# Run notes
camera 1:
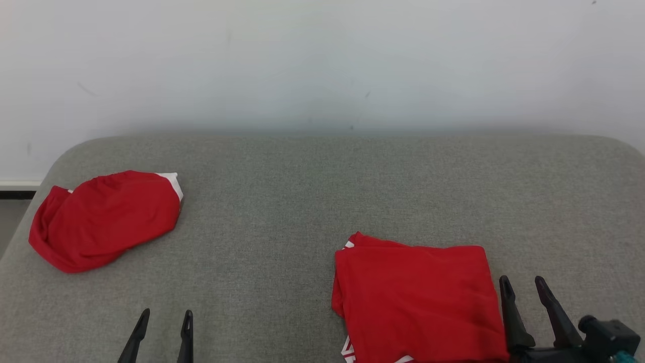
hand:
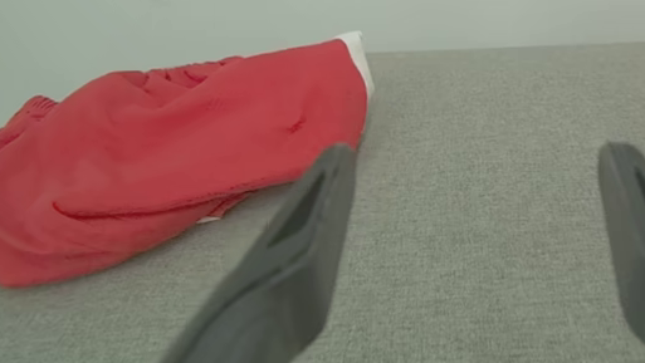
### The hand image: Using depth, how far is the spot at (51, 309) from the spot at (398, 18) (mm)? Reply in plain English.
About 454 mm, straight-line.

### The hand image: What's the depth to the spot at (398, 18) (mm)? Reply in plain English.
642 mm.

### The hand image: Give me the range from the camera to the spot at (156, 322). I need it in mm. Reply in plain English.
283 mm or so.

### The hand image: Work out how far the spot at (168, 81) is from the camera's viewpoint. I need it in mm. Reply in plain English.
Around 398 mm.

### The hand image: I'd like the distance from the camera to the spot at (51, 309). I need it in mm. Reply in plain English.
About 305 mm.

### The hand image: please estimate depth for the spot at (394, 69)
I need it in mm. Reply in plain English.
Around 453 mm.

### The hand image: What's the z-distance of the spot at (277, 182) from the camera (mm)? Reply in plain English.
317 mm or so.

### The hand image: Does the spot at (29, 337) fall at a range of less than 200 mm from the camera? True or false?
false

